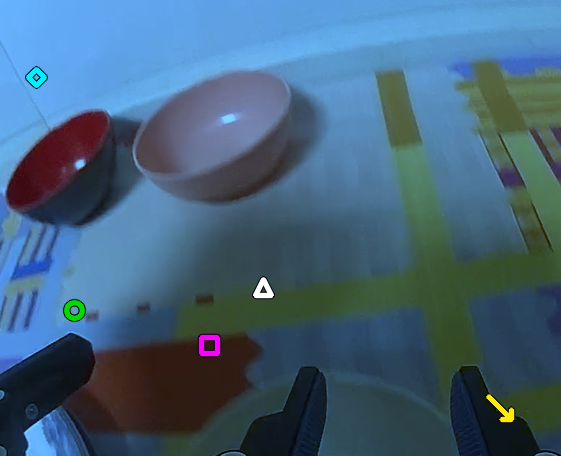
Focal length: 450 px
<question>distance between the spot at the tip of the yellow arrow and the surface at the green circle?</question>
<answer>Just about 32.5 cm.</answer>
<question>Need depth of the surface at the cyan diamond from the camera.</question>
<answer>The surface at the cyan diamond sits about 40.3 cm away.</answer>
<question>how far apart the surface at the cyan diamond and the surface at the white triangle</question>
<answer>Best guess: 34.4 cm.</answer>
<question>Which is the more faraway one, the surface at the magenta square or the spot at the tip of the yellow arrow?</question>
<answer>The surface at the magenta square is further away.</answer>
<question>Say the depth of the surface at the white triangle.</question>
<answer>Close to 28.0 cm.</answer>
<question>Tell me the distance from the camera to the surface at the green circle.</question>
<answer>Around 32.2 cm.</answer>
